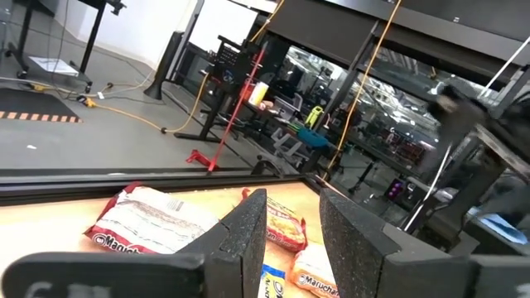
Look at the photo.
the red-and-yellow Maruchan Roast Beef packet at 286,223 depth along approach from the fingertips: 12.1 inches
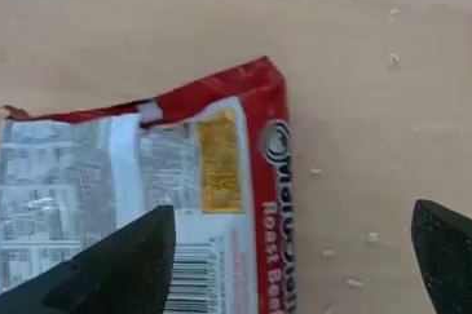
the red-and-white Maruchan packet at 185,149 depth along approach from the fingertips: 1.2 inches
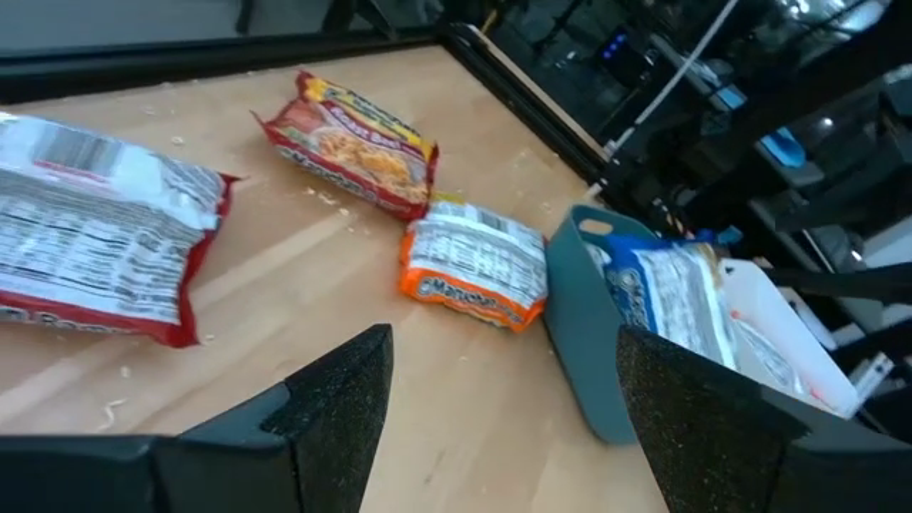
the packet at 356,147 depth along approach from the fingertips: 10.7 inches
